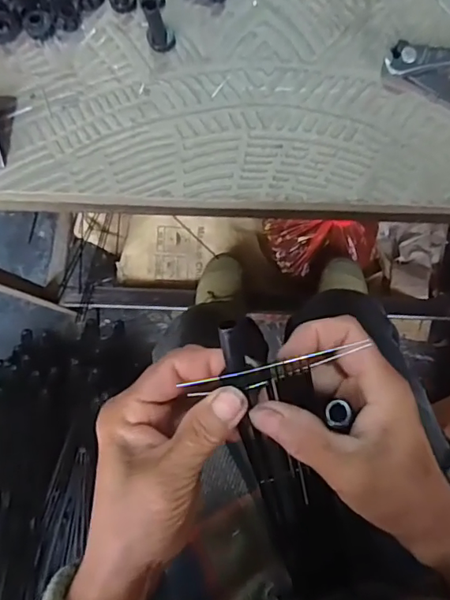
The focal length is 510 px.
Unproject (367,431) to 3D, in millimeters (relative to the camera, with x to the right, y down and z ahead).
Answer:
(70, 63, 244)

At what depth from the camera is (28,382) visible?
1.05 meters

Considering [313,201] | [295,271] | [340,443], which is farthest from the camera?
[295,271]

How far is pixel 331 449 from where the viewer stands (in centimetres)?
23.9

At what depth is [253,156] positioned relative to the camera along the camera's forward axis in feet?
1.07

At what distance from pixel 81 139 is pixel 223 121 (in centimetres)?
9.3

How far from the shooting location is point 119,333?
1070 mm

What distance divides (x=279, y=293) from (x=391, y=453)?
80.5 cm

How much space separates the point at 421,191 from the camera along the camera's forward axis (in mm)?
313

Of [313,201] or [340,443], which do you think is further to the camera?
[313,201]

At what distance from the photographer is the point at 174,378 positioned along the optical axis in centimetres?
26.1

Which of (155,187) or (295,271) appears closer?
(155,187)

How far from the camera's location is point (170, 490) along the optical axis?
0.775 ft

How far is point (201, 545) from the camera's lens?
1.460 ft

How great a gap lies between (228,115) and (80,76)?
0.10m

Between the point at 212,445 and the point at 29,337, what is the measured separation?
3.052ft

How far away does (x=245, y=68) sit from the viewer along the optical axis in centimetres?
33.8

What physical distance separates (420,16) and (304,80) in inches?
3.85

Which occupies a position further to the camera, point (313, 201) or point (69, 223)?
point (69, 223)

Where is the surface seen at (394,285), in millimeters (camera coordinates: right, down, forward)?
(344, -32, 998)

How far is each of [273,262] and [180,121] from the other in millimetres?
702

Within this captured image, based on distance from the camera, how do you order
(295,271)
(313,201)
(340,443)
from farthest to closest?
(295,271) > (313,201) > (340,443)

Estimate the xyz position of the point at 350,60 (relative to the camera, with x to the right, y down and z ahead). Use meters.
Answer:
(0.086, -0.165, 0.334)
